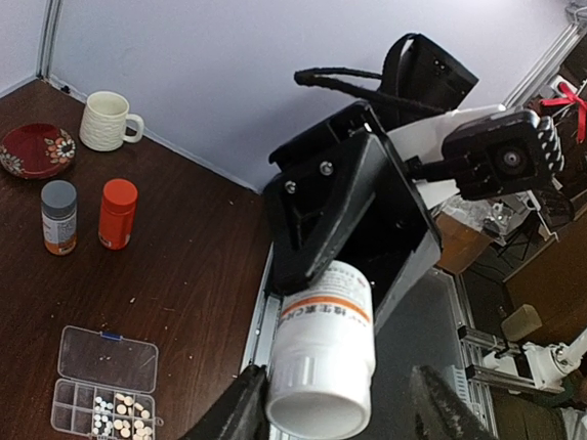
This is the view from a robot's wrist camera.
Please estimate the fingertips' distance from the box at 103,365.
0.413 m

